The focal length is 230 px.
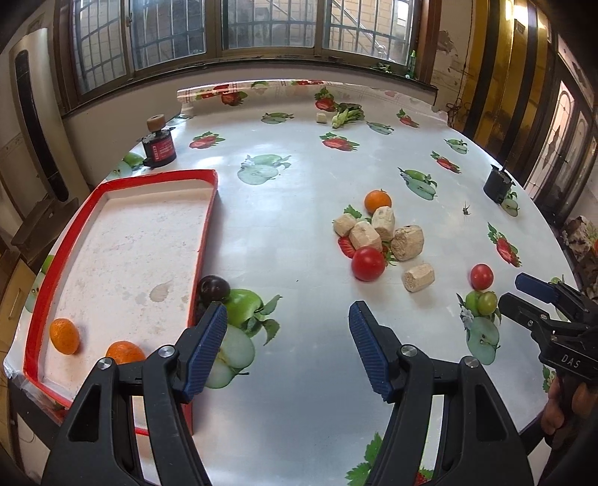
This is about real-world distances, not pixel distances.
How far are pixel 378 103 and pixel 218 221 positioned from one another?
2.040 ft

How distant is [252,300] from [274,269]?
0.04 m

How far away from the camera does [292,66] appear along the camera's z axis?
102.1 centimetres

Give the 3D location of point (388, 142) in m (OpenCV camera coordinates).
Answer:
(0.224, -0.229, 0.441)

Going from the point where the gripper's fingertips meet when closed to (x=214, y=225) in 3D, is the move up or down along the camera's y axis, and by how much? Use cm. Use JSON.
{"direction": "up", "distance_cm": 5.8}

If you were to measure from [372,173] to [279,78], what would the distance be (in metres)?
1.14

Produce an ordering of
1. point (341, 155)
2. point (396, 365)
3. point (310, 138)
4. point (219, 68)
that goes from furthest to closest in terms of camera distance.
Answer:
point (219, 68)
point (310, 138)
point (341, 155)
point (396, 365)

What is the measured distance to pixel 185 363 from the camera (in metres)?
0.07

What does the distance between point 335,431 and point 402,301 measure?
5.26 inches

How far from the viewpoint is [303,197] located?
29.4 cm

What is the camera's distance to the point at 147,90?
1.04 m

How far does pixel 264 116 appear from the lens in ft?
1.69

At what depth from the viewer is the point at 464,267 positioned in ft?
0.73

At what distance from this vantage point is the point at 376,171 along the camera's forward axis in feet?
1.14

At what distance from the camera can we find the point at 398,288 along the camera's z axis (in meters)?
0.21

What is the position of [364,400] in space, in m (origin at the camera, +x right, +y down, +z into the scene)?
(0.060, 0.119, 0.140)

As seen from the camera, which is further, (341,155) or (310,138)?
(310,138)

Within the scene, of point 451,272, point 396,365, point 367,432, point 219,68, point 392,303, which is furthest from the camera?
point 219,68

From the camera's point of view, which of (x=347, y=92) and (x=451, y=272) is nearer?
(x=451, y=272)

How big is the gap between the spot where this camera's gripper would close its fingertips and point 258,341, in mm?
65

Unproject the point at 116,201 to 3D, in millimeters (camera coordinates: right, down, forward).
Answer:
(-265, -68, 280)

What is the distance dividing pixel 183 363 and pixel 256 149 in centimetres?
38.2

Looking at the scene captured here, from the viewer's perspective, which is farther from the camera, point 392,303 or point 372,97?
point 372,97

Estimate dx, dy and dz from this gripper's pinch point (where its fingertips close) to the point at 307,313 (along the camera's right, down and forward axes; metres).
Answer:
(0.018, 0.024, 0.060)

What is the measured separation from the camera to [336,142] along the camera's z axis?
0.41 metres

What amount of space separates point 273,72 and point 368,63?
58.8 cm

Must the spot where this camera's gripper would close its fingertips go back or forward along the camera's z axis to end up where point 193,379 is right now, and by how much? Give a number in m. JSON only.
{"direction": "back", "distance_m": 0.065}
